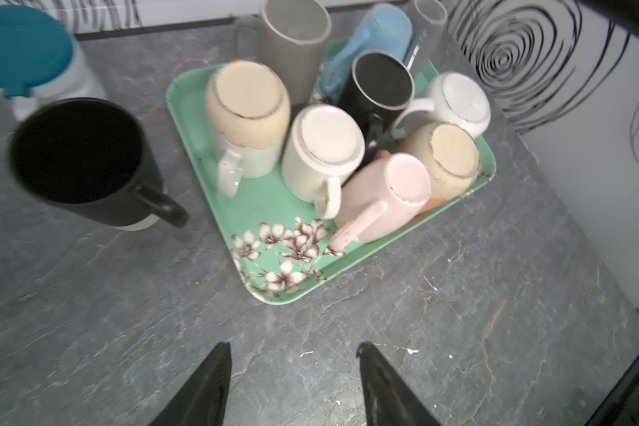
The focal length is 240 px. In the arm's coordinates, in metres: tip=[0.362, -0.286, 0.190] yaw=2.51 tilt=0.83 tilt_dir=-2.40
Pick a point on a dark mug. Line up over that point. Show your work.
Dark mug: at (382, 81)
Going straight down, the gripper lands at: (258, 323)
Gap right in the picture ~ 0.123 m
Gap up in the picture ~ 0.244 m
Picture right, in the arm's axes = (cos(yaw), sin(yaw)) = (cos(2.51), sin(2.51)) = (-0.807, 0.590)
Picture up, in the arm's axes = (-sin(yaw), cos(yaw)) = (-0.590, -0.807)
Move = gap right * picture right + gap up * picture up = 0.123 * (-0.807, 0.590) + 0.244 * (-0.590, -0.807) = (-0.243, -0.124) m
Target = tip + move = (0.362, -0.286) + (-0.243, -0.124) = (0.119, -0.410) m
Length of the move = sqrt((-0.243)**2 + (-0.124)**2) = 0.273 m
Lined up before the move (within 0.02 m)? 0.273 >= 0.02, so no
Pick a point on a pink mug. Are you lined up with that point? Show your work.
Pink mug: at (385, 195)
Going straight down, the gripper lands at: (258, 323)
Gap right in the picture ~ 0.109 m
Gap up in the picture ~ 0.110 m
Picture right, in the arm's axes = (cos(yaw), sin(yaw)) = (cos(2.51), sin(2.51)) = (-0.807, 0.590)
Picture up, in the arm's axes = (-sin(yaw), cos(yaw)) = (-0.590, -0.807)
Move = gap right * picture right + gap up * picture up = 0.109 * (-0.807, 0.590) + 0.110 * (-0.590, -0.807) = (-0.153, -0.024) m
Target = tip + move = (0.362, -0.286) + (-0.153, -0.024) = (0.209, -0.310) m
Length of the move = sqrt((-0.153)**2 + (-0.024)**2) = 0.155 m
Lined up (within 0.02 m)? 0.155 >= 0.02, so no
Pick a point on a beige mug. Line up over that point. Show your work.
Beige mug: at (249, 99)
Going straight down, the gripper lands at: (258, 323)
Gap right in the picture ~ -0.025 m
Gap up in the picture ~ 0.192 m
Picture right, in the arm's axes = (cos(yaw), sin(yaw)) = (cos(2.51), sin(2.51)) = (-0.807, 0.590)
Picture up, in the arm's axes = (-sin(yaw), cos(yaw)) = (-0.590, -0.807)
Move = gap right * picture right + gap up * picture up = -0.025 * (-0.807, 0.590) + 0.192 * (-0.590, -0.807) = (-0.093, -0.170) m
Target = tip + move = (0.362, -0.286) + (-0.093, -0.170) = (0.269, -0.456) m
Length of the move = sqrt((-0.093)**2 + (-0.170)**2) = 0.194 m
Lined up before the move (within 0.02 m)? 0.194 >= 0.02, so no
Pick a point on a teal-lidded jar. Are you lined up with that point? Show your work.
Teal-lidded jar: at (12, 48)
Going straight down, the gripper lands at: (258, 323)
Gap right in the picture ~ -0.233 m
Gap up in the picture ~ 0.221 m
Picture right, in the arm's axes = (cos(yaw), sin(yaw)) = (cos(2.51), sin(2.51)) = (-0.807, 0.590)
Picture up, in the arm's axes = (-sin(yaw), cos(yaw)) = (-0.590, -0.807)
Move = gap right * picture right + gap up * picture up = -0.233 * (-0.807, 0.590) + 0.221 * (-0.590, -0.807) = (0.058, -0.316) m
Target = tip + move = (0.362, -0.286) + (0.058, -0.316) = (0.420, -0.602) m
Length of the move = sqrt(0.058**2 + (-0.316)**2) = 0.321 m
Lined up (within 0.02 m)? 0.321 >= 0.02, so no
